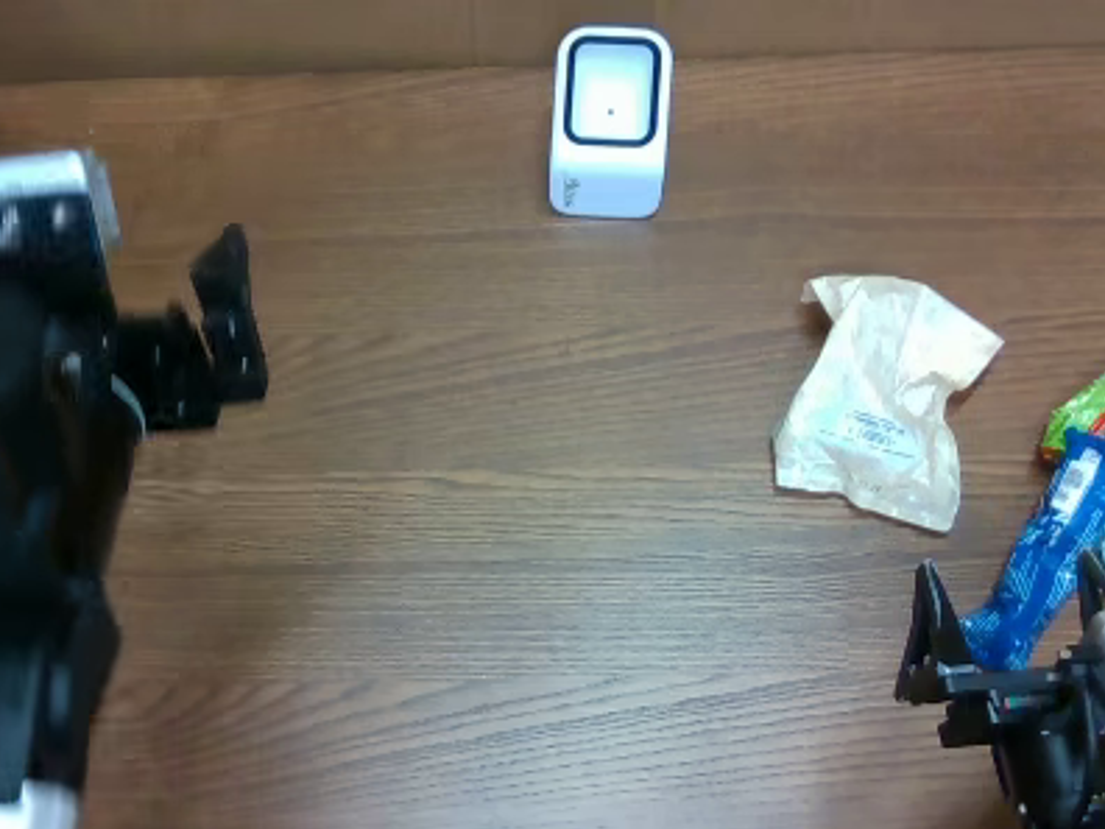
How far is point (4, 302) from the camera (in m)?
0.456
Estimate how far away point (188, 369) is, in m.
0.560
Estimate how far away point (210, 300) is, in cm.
56.4
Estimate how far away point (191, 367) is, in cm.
55.9
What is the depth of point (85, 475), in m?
0.507
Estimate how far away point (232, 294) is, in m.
0.562
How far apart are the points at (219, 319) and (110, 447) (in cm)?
8.3
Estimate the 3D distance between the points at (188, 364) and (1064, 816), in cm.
49.5
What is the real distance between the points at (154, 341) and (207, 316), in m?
0.033
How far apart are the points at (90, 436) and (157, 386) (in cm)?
5.8
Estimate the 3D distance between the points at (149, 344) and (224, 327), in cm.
3.6
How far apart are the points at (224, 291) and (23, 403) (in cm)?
14.1
